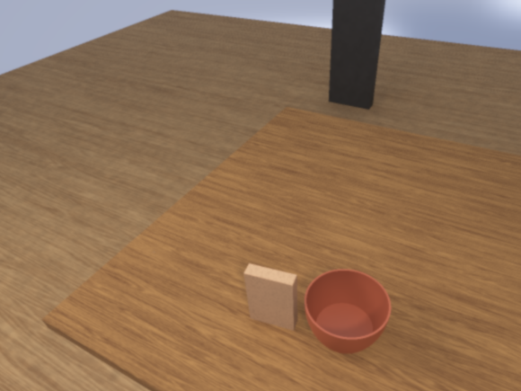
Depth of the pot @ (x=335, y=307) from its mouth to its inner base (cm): 7.0
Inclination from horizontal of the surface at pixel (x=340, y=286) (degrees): 76
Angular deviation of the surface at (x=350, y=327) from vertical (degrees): 90
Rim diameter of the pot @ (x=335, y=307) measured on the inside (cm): 13.2
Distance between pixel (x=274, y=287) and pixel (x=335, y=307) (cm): 15.2
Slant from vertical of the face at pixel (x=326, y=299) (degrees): 23
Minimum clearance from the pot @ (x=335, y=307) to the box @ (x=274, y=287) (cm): 1.3
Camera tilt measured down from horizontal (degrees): 38
